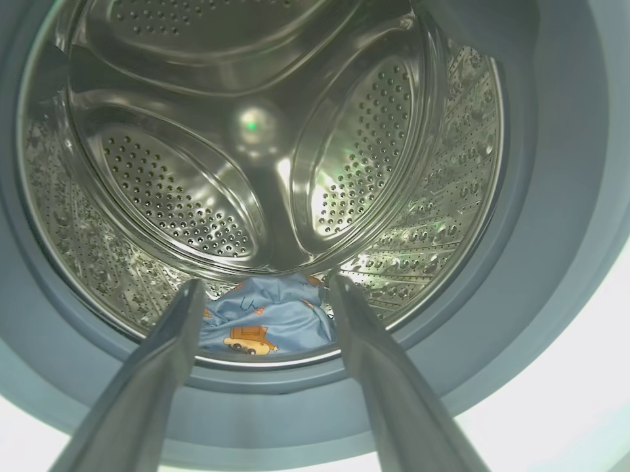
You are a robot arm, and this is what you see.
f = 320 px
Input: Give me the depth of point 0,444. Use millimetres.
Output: The depth is 179 mm.
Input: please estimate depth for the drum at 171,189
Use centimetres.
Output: The camera is 47.0 cm from the drum at 171,189.
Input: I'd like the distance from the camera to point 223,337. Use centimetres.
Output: Maybe 32.6 cm.
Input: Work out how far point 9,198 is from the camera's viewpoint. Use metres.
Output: Roughly 0.152 m.
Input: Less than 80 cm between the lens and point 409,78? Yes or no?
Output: Yes.
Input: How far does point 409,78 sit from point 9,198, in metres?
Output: Roughly 0.469 m in a straight line.
